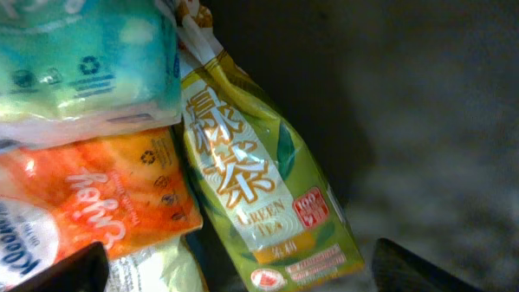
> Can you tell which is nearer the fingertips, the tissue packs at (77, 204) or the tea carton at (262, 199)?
tea carton
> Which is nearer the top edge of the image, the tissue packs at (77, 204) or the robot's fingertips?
the tissue packs at (77, 204)
